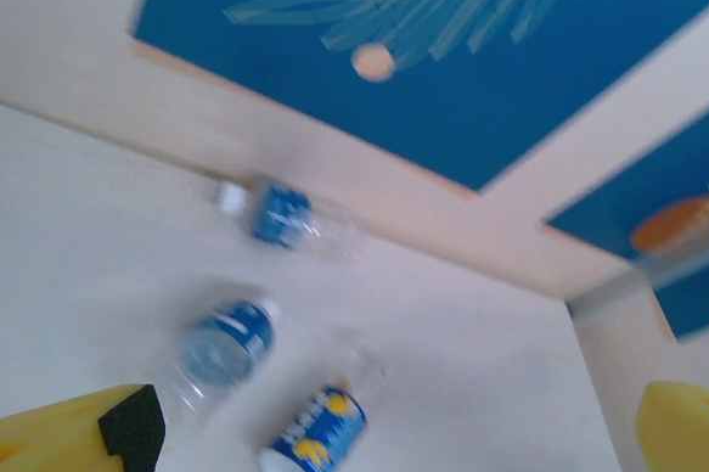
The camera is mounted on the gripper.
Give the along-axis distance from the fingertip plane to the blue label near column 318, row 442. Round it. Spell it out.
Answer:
twenty centimetres
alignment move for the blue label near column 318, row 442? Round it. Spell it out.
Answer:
six centimetres left, then twenty-five centimetres down
